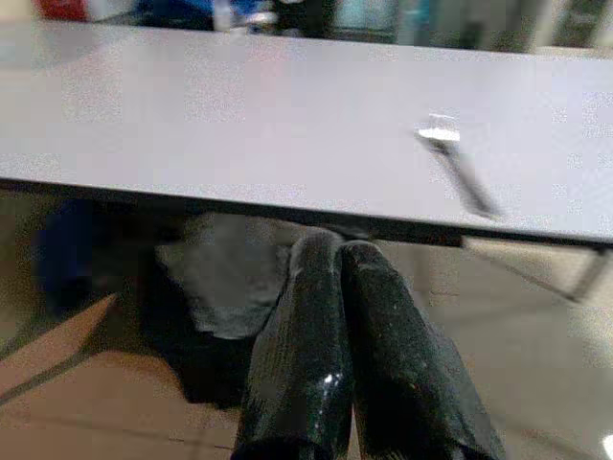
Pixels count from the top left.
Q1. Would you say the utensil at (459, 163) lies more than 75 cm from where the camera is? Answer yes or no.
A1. No.

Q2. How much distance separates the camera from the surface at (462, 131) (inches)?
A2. 18.7

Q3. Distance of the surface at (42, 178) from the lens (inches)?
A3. 14.8

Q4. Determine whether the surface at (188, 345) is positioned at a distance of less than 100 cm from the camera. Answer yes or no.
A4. Yes.

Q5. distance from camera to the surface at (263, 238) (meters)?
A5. 0.886

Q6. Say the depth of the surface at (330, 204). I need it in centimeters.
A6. 35.8

